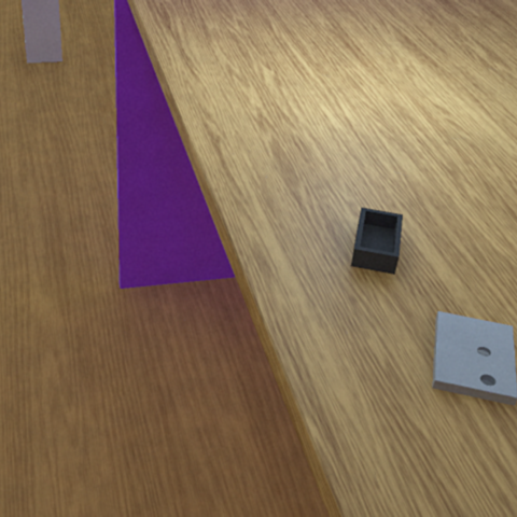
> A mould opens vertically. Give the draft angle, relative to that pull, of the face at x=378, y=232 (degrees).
89°
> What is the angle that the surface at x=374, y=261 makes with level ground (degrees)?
90°
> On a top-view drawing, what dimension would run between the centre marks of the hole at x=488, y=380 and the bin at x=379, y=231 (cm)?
21.8 centimeters
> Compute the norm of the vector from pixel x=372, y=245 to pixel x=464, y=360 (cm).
19.0 centimeters
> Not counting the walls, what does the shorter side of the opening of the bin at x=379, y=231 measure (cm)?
3.6 centimeters
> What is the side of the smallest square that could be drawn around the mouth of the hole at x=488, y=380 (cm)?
1.4 centimeters
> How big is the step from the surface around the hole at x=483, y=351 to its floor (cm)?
0.4 centimeters
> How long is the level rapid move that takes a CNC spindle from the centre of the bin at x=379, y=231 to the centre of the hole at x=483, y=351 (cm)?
18.5 centimeters
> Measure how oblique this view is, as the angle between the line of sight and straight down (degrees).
53°
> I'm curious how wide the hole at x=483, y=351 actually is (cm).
1.3 centimeters
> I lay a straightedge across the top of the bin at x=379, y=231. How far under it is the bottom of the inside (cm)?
1.8 centimeters
